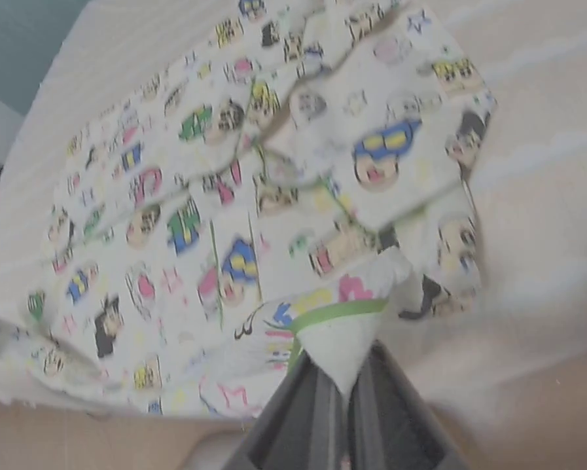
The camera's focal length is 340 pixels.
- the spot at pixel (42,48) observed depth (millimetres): 1564
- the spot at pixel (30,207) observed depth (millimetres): 590
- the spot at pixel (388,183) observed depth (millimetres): 216
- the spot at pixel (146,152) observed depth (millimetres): 405
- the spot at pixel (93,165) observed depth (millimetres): 477
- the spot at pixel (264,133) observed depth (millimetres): 295
